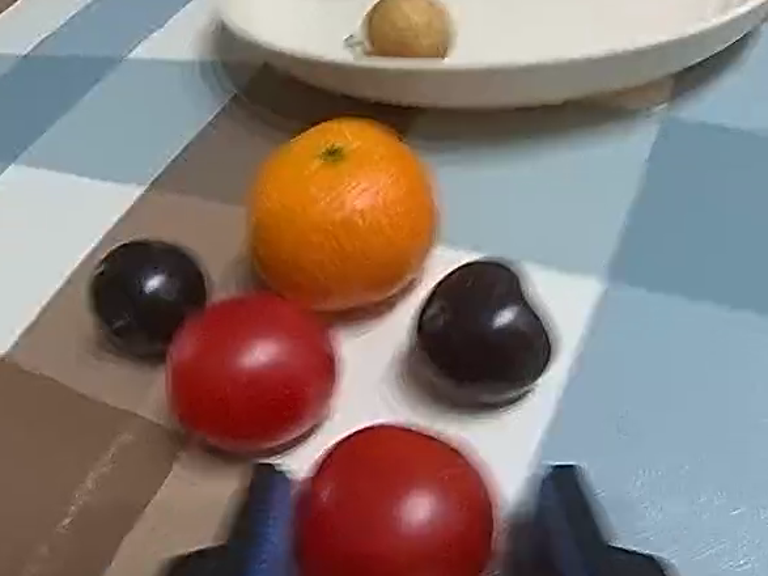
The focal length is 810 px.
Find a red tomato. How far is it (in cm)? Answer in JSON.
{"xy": [395, 528], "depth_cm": 10.9}
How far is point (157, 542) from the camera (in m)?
0.142
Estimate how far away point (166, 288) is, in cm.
16.2
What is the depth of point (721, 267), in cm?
16.6
